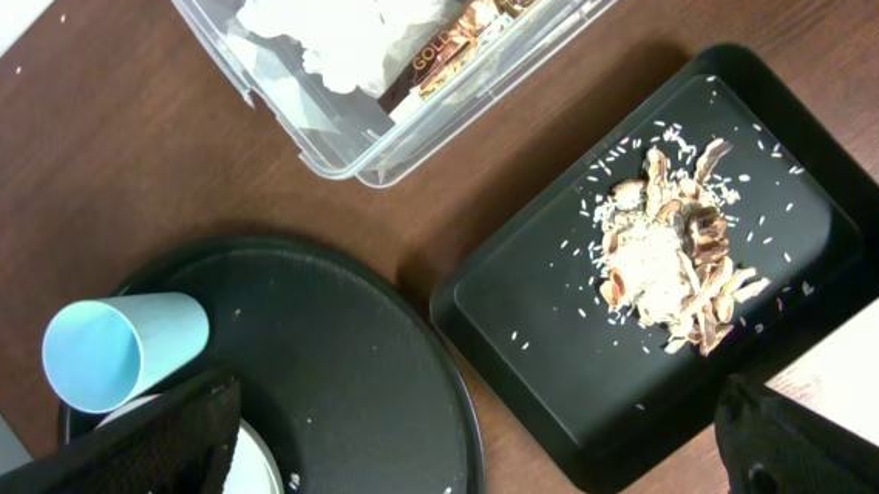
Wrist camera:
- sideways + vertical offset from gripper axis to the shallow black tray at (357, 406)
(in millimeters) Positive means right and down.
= (-94, 232)
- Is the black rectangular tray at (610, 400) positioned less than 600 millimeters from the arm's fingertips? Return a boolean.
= true
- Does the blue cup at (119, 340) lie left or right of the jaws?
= left
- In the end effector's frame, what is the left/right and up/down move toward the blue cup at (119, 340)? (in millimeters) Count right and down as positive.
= (-266, 168)
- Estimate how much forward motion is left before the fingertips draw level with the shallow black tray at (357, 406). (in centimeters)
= 22.5
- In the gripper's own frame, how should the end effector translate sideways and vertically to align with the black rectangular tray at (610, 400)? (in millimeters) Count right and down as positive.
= (99, 207)
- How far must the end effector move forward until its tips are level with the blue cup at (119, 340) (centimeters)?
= 22.4
